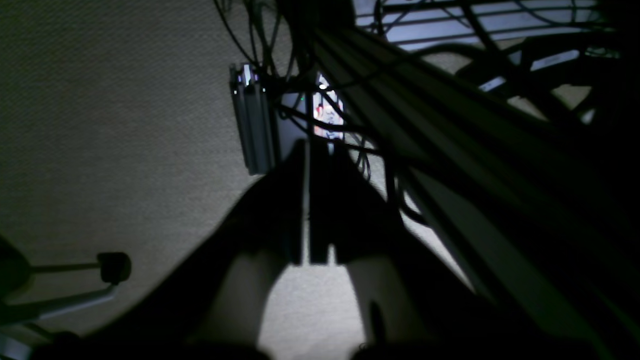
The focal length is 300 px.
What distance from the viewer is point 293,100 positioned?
0.553 meters

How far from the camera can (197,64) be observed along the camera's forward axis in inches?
20.96

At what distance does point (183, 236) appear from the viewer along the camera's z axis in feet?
2.441

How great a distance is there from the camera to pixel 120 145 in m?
0.593

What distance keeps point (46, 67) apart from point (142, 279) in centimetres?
56.2

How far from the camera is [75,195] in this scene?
25.22 inches

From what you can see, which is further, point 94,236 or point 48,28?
point 94,236

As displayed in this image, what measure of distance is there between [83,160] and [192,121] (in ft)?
0.798

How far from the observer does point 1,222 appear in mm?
649

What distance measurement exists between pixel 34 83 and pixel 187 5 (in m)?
0.310

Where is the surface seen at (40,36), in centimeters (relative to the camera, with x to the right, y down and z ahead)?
(-46.0, -23.7, 47.9)

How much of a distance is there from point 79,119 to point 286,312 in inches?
29.43

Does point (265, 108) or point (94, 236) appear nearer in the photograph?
point (265, 108)

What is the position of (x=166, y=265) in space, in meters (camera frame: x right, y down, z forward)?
(-0.416, 0.231, 0.789)

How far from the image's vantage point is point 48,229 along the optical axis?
0.677 m

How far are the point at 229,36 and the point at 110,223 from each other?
52.0 cm

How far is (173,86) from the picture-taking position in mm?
547

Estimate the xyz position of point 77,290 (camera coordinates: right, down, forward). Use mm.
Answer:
(-667, 305, 796)

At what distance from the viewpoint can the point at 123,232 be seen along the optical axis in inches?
28.01

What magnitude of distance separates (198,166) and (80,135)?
0.734 ft

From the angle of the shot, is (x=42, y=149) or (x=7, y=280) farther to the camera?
(x=7, y=280)
